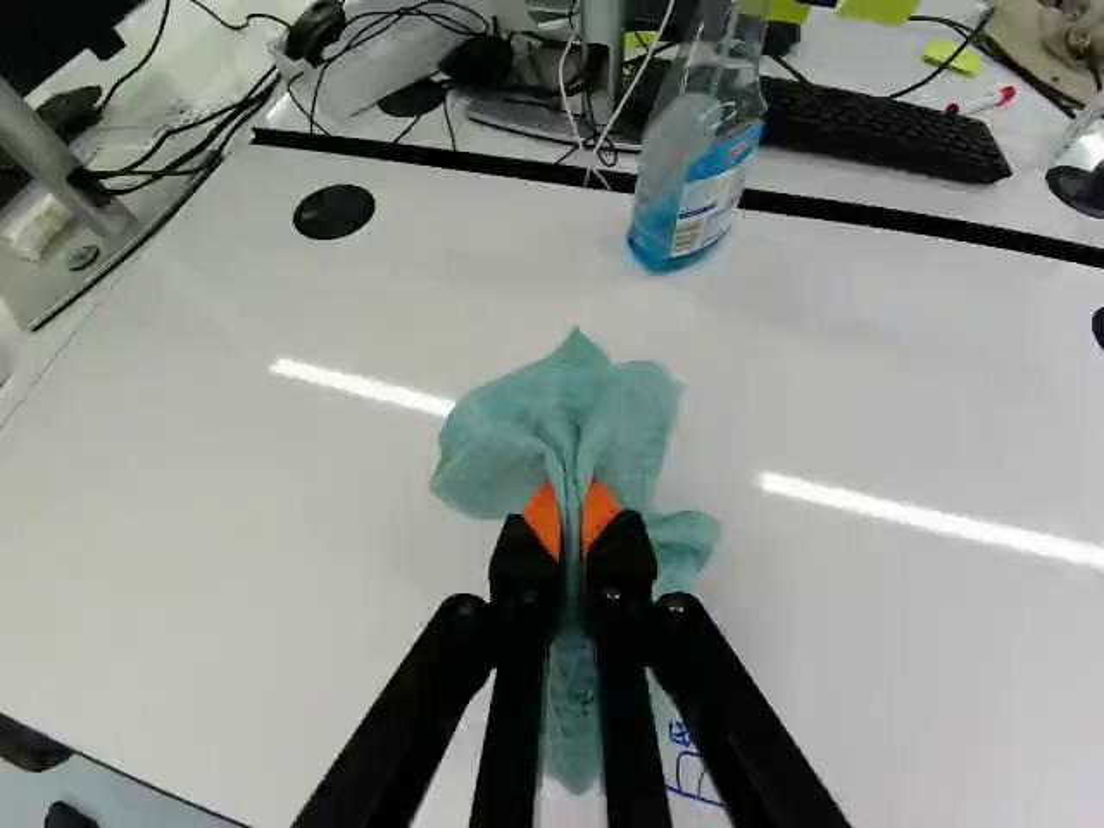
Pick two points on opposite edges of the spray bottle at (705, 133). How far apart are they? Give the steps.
Real size ≈ 8.7 cm
Endpoints: (649, 115), (754, 150)
Size in pixels = √((754 − 649)² + (150 − 115)²) = 111 px
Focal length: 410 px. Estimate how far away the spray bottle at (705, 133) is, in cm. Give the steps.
Distance from the camera = focal length × real size ÷ size in pixels = 410 × 8.7 ÷ 111 = 32.1 cm
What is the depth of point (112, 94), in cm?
57.4
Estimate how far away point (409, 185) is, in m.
0.447
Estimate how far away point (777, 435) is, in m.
0.321
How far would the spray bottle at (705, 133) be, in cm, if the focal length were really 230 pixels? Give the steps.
Distance from the camera = focal length × real size ÷ size in pixels = 230 × 8.7 ÷ 111 = 18.0 cm
